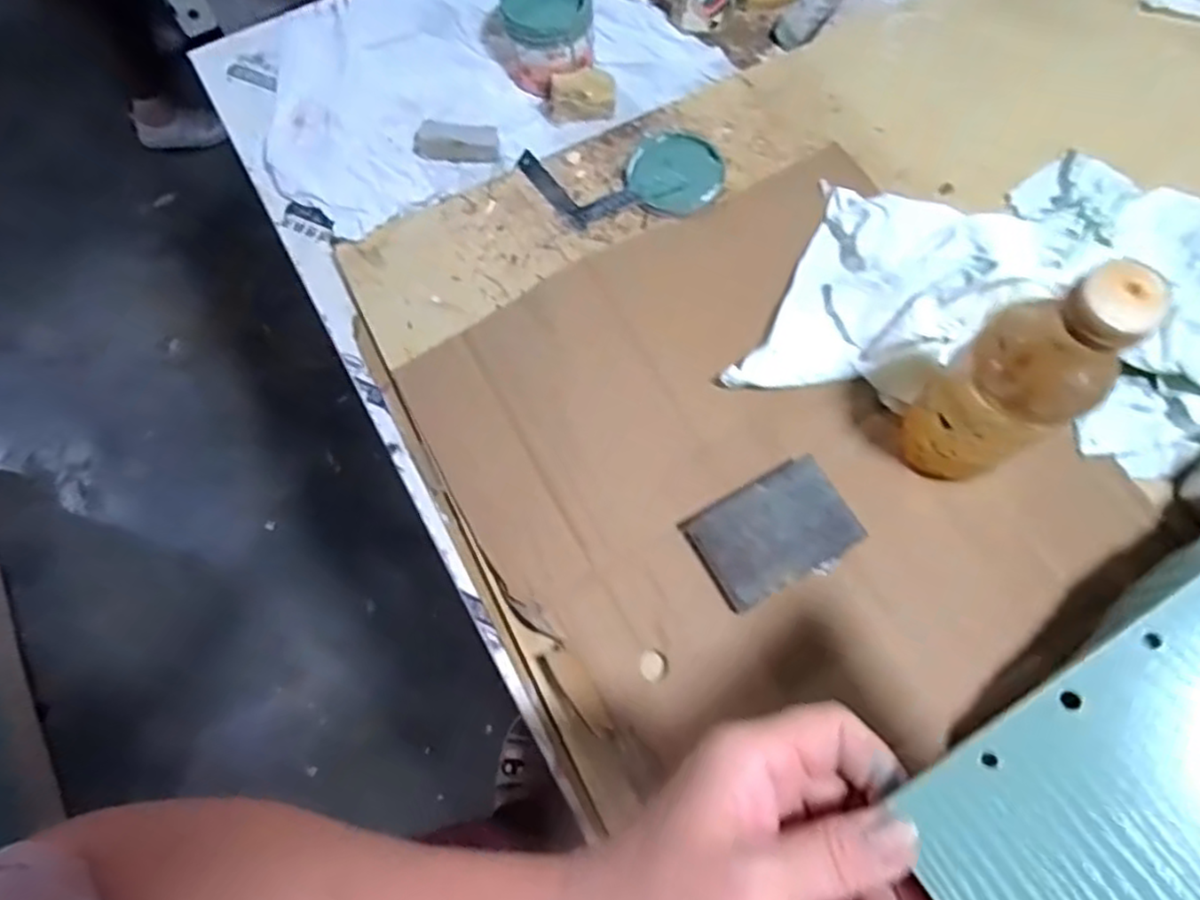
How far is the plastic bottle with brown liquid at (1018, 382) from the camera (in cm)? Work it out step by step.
Opposite edges: (897, 450), (1170, 287)
Real size ≈ 18.8 cm
Apparent size = √((1170 − 897)² + (450 − 287)²) = 318 px
Focal length ≈ 700 px
Depth = focal length × real size / apparent size = 700 × 18.8 / 318 = 41.4 cm
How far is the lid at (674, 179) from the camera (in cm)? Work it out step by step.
Opposite edges: (623, 173), (725, 173)
Real size ≈ 8.8 cm
Apparent size = 725 − 623 = 102 px
Depth = focal length × real size / apparent size = 700 × 8.8 / 102 = 60.4 cm
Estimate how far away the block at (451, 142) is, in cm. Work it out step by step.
Opposite edges: (413, 139), (500, 148)
Real size ≈ 7.9 cm
Apparent size = √((500 − 413)² + (148 − 139)²) = 87 px
Depth = focal length × real size / apparent size = 700 × 7.9 / 87 = 63.6 cm
